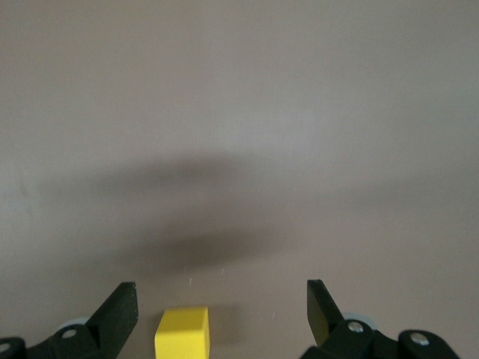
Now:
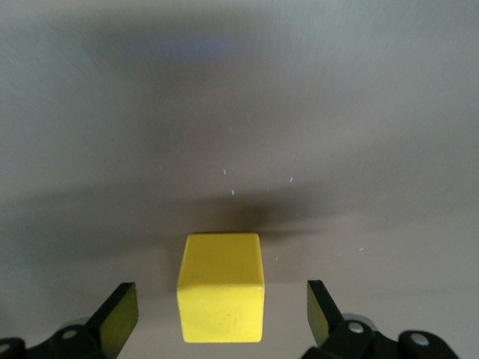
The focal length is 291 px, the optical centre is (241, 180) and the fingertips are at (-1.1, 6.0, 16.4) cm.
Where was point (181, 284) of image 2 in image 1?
[158, 333]
